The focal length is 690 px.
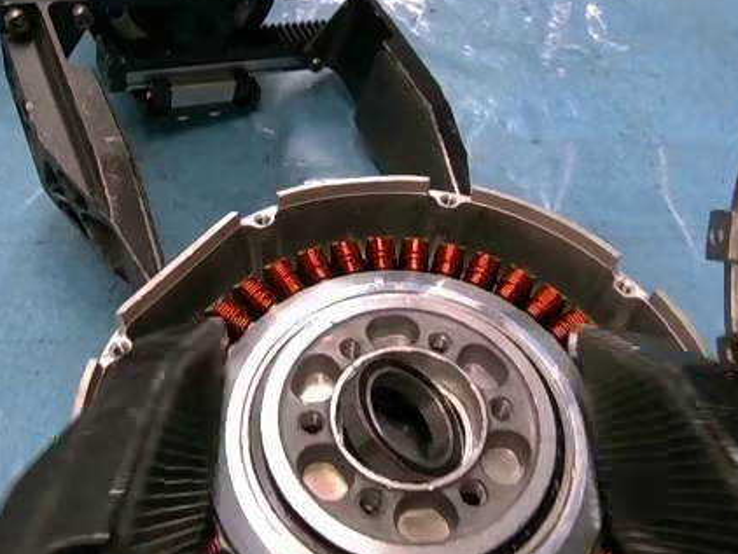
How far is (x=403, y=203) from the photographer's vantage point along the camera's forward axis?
0.395 feet

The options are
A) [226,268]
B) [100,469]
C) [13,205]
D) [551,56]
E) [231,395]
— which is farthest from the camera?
[551,56]

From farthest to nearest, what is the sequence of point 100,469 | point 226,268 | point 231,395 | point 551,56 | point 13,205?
point 551,56 → point 13,205 → point 226,268 → point 231,395 → point 100,469

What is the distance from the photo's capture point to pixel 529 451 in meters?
0.09

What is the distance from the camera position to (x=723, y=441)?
2.71 inches

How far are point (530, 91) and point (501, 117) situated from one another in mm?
21

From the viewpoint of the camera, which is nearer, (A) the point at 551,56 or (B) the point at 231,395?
(B) the point at 231,395

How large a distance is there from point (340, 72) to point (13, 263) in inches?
4.23

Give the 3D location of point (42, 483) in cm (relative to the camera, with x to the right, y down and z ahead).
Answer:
(-3.0, 1.9, 6.1)

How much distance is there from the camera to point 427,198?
0.12 metres

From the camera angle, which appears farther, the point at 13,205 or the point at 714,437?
the point at 13,205

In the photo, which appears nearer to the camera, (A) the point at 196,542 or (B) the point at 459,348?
(A) the point at 196,542

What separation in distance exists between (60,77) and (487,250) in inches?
3.68

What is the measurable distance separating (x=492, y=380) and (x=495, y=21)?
214 millimetres

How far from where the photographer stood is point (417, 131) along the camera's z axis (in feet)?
0.58

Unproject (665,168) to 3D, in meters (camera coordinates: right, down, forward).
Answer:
(0.091, -0.033, 0.218)

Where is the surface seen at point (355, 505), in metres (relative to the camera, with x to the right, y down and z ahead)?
(-0.002, 0.028, 0.084)

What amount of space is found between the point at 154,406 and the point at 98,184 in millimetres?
73

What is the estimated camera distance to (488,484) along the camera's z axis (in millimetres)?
88

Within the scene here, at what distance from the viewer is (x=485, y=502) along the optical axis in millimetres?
86

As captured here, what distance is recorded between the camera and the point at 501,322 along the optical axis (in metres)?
0.10

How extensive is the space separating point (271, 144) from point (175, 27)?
4.8cm

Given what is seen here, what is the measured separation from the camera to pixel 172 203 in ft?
0.62
